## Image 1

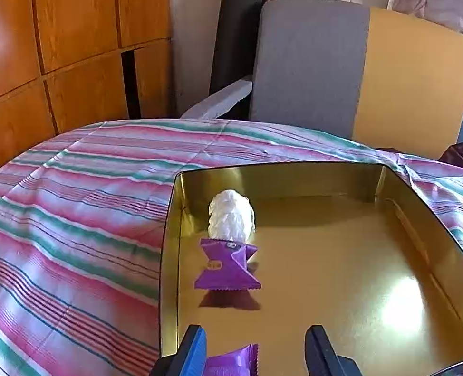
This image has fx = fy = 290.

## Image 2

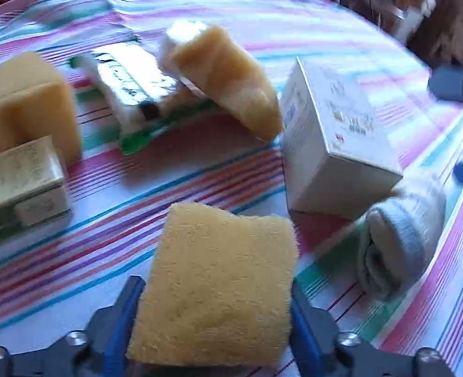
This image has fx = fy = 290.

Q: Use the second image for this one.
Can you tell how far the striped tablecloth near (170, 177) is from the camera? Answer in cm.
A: roughly 15.9 centimeters
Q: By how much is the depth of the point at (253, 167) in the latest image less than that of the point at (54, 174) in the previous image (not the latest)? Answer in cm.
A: 31.6 centimeters
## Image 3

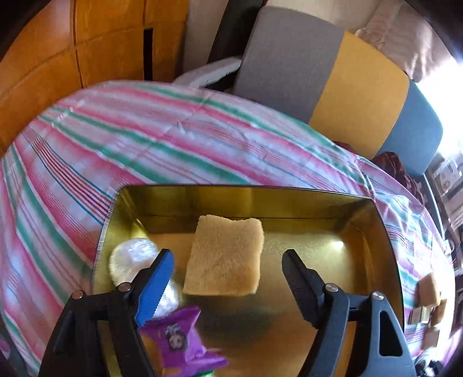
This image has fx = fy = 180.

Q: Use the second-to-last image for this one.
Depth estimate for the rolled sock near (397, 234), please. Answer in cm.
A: roughly 11.9 centimeters
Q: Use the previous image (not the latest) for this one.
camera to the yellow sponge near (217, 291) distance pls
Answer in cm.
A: roughly 9.8 centimeters
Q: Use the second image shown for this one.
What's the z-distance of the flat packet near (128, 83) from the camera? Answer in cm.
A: roughly 16.3 centimeters
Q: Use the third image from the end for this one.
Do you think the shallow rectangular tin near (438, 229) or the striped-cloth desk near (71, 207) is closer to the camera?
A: the shallow rectangular tin
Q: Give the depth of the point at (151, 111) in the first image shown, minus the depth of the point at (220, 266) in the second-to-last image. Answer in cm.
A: 117.7 centimeters
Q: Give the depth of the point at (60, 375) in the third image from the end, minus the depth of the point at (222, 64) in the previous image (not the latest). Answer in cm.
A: 2.9 centimeters
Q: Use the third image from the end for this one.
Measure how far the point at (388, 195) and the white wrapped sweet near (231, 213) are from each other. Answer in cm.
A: roughly 21.6 centimeters
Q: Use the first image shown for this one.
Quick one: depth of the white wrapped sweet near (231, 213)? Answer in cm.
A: roughly 30.1 centimeters
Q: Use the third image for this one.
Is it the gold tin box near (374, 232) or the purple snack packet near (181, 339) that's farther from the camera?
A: the gold tin box
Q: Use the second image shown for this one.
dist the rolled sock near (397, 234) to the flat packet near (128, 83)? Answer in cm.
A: roughly 17.1 centimeters
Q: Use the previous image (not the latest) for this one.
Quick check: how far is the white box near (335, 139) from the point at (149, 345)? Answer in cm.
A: roughly 12.3 centimeters
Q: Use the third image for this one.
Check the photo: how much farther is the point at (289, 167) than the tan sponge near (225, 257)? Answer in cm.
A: roughly 11.4 centimeters
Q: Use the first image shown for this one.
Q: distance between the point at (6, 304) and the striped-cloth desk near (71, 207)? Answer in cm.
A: roughly 18.3 centimeters
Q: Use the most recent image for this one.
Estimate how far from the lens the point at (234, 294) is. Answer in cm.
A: roughly 11.7 centimeters
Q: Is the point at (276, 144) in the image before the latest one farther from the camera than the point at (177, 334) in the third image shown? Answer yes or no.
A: yes
